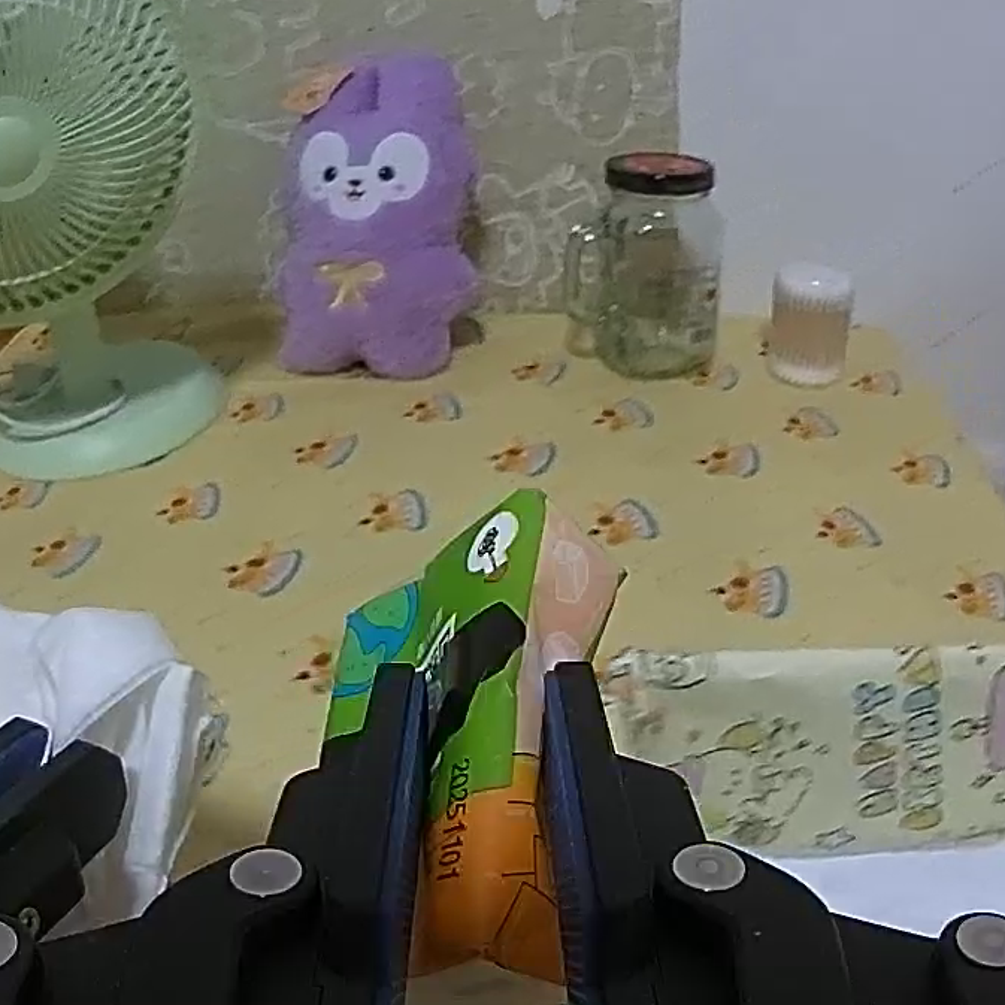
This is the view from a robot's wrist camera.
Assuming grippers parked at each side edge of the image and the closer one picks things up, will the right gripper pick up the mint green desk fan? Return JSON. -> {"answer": "no"}
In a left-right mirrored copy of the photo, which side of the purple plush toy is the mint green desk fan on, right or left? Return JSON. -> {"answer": "right"}
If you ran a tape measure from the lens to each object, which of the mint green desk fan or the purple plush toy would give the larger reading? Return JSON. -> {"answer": "the purple plush toy"}
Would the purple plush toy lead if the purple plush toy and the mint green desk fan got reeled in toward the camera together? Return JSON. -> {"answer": "no"}
